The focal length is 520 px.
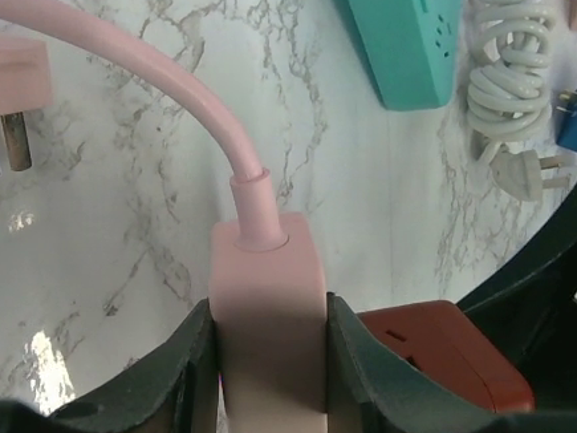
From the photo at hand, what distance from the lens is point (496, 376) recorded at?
0.485 feet

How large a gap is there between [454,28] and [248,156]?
20.5cm

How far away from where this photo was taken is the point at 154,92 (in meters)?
0.19

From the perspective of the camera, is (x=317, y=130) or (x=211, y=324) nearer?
(x=211, y=324)

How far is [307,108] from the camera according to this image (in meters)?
0.25

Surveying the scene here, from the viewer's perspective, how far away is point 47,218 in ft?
0.55

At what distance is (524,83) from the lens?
0.32 meters

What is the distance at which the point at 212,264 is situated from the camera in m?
0.12

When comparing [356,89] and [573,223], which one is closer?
[573,223]

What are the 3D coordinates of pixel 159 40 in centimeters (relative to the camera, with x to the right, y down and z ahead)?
(-4.7, -6.4, 19.2)

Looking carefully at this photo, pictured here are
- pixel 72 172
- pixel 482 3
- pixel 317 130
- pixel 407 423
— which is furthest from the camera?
pixel 482 3

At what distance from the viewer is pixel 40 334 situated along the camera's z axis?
165 millimetres

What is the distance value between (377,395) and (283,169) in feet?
0.55

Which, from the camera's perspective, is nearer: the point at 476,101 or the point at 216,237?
the point at 216,237

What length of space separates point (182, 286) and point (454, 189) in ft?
0.72

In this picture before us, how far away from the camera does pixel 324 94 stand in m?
0.26

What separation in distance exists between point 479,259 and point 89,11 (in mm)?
312

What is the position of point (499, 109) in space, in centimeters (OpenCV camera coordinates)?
(12.9, -6.5, 32.4)

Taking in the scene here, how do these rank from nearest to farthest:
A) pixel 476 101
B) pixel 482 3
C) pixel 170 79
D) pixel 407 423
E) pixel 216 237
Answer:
1. pixel 407 423
2. pixel 170 79
3. pixel 216 237
4. pixel 476 101
5. pixel 482 3

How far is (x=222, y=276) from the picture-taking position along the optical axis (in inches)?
4.71

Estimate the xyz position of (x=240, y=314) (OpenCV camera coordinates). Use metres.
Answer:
(-0.011, 0.023, 0.119)

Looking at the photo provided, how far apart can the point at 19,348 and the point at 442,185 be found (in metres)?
0.27

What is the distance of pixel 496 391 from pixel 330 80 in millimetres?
168
